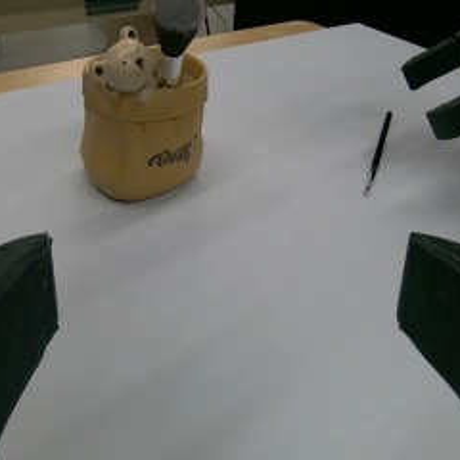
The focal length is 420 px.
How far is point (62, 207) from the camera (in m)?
0.27
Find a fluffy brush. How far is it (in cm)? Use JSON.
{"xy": [175, 29], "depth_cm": 18.4}
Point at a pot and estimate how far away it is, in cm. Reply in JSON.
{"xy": [144, 131], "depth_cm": 24.8}
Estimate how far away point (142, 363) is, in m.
0.20
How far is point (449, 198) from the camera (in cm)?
31.2
